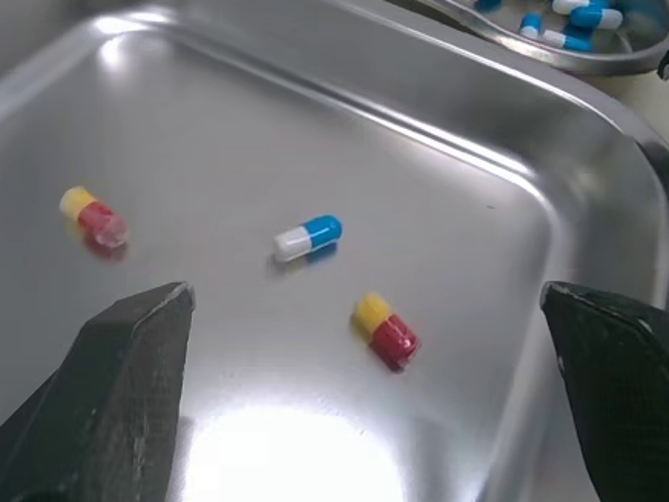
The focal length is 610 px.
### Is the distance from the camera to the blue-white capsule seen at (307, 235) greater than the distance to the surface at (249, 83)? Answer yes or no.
No

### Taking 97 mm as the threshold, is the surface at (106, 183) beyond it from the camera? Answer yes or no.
Yes

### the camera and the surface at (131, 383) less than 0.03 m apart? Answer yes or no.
No

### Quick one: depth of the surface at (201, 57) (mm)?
Roughly 194 mm

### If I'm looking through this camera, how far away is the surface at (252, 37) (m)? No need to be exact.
Roughly 0.19 m

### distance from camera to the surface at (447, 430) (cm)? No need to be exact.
Roughly 13 cm

